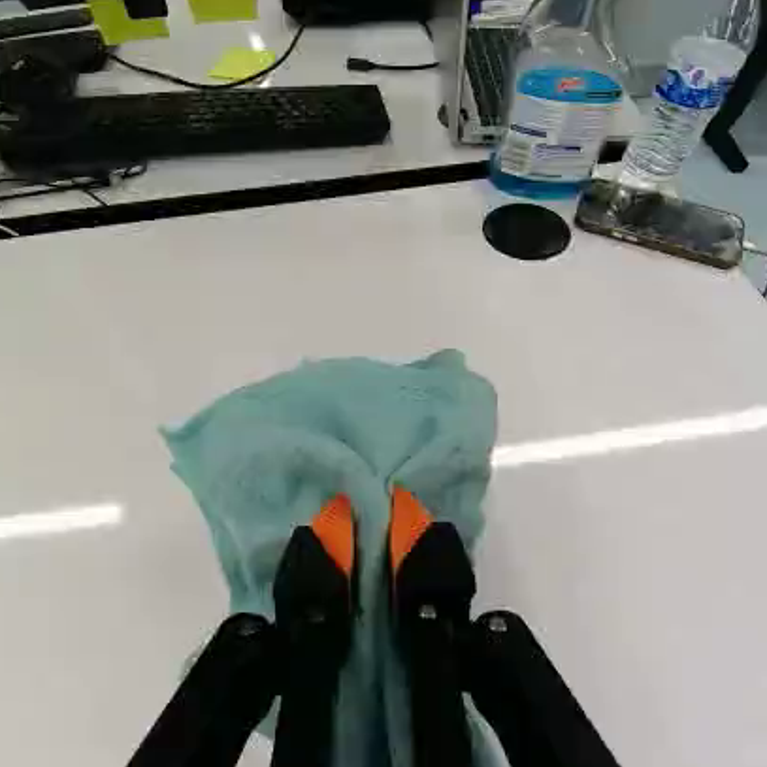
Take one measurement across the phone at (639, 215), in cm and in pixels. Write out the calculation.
Actual span ~ 16.7 cm
Endpoints: (579, 198), (744, 245)
Span in the image = sqrt((744 - 579)**2 + (245 - 198)**2) = 172 px
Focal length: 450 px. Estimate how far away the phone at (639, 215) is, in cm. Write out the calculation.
Distance from the camera = focal length * actual span / span in the image = 450 * 16.7 / 172 = 43.7 cm
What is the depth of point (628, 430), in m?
0.35
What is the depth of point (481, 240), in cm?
46.5
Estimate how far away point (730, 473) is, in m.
0.34
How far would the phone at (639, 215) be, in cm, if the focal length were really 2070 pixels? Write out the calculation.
Distance from the camera = focal length * actual span / span in the image = 2070 * 16.7 / 172 = 201.0 cm
